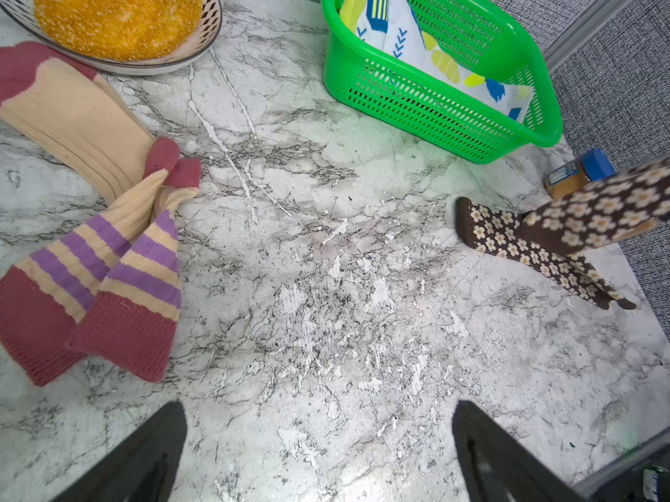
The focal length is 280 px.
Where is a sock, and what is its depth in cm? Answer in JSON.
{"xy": [485, 227], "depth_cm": 40.4}
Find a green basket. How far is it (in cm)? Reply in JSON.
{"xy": [370, 80], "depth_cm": 34.9}
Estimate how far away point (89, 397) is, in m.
0.204
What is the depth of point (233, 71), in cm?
35.1
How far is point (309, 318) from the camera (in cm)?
27.9
